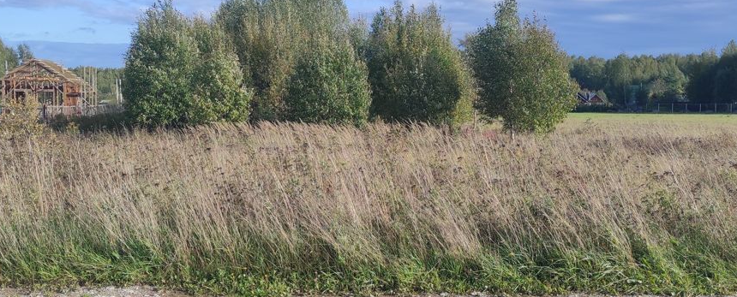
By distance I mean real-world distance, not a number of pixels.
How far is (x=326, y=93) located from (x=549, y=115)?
29.7ft

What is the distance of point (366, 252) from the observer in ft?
21.6

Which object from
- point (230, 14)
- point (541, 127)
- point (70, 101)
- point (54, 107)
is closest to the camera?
point (541, 127)

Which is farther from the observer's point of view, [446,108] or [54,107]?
[54,107]

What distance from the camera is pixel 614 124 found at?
37.5m

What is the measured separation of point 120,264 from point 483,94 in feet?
82.3

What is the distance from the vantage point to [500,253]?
6.78 m

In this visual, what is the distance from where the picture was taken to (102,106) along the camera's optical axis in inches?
1618

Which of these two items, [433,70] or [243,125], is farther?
[433,70]

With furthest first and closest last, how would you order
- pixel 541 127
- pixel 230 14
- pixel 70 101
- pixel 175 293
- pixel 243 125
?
pixel 70 101 > pixel 230 14 > pixel 541 127 > pixel 243 125 > pixel 175 293

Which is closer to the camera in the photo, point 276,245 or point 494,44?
point 276,245

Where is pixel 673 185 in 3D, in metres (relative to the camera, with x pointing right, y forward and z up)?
(3.31, 8.00, -0.40)

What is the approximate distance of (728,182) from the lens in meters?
8.80

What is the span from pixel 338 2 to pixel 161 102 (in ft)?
63.5

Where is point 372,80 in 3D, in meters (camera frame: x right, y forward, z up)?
(0.16, 30.61, 2.88)

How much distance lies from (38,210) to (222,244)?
2.26 meters

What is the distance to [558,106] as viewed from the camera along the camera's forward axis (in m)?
28.9

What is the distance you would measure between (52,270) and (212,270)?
4.70 ft

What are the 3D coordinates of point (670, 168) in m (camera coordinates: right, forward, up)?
(4.00, 9.73, -0.26)

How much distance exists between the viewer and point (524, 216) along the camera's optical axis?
7136 millimetres

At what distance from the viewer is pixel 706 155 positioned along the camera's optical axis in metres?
13.1

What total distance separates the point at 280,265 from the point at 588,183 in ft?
11.5

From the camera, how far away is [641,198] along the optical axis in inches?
299
